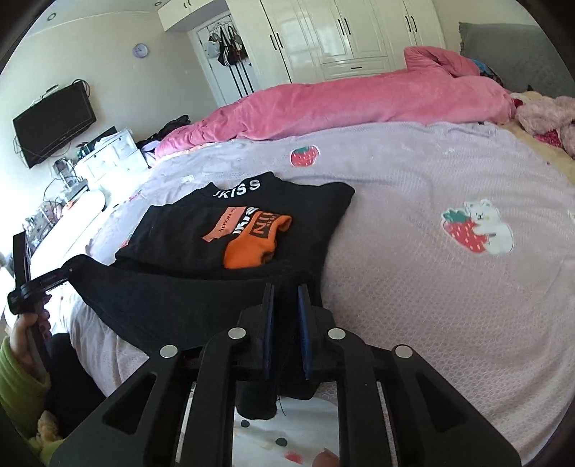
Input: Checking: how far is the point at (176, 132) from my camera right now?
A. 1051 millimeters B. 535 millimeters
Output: A
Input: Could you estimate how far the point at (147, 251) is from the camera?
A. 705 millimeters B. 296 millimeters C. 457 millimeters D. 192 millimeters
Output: B
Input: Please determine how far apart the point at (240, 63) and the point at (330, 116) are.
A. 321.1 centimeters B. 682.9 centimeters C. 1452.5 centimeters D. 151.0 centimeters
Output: A
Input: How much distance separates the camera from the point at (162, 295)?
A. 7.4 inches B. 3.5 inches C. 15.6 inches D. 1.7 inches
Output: A
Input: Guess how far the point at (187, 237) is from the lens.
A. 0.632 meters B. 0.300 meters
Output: B
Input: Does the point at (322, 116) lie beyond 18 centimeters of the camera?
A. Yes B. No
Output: A
